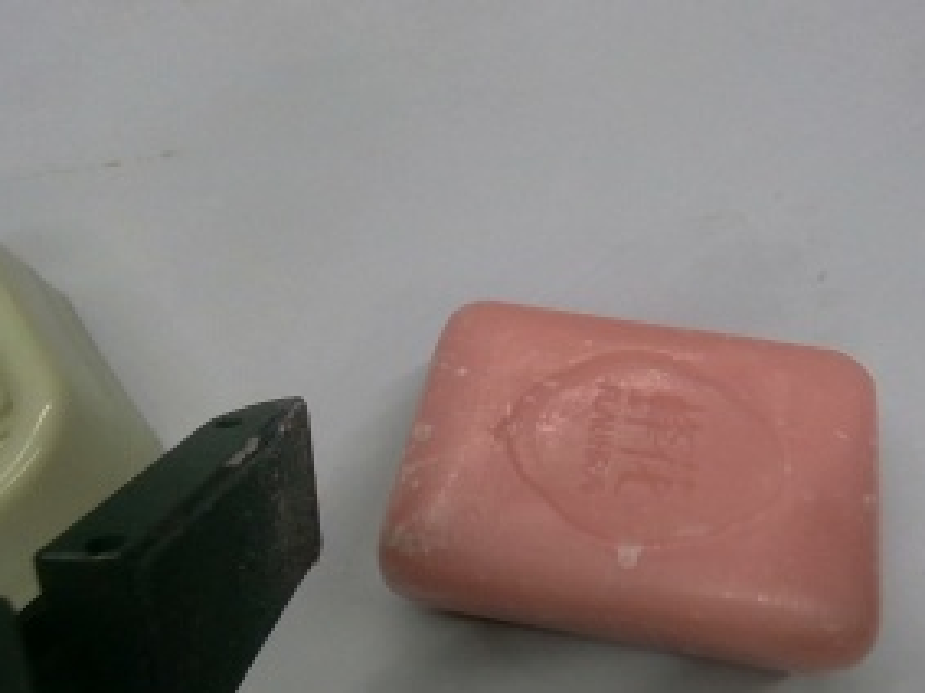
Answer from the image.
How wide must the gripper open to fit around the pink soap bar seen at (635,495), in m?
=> 0.072 m
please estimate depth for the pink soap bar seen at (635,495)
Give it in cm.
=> 10.7 cm
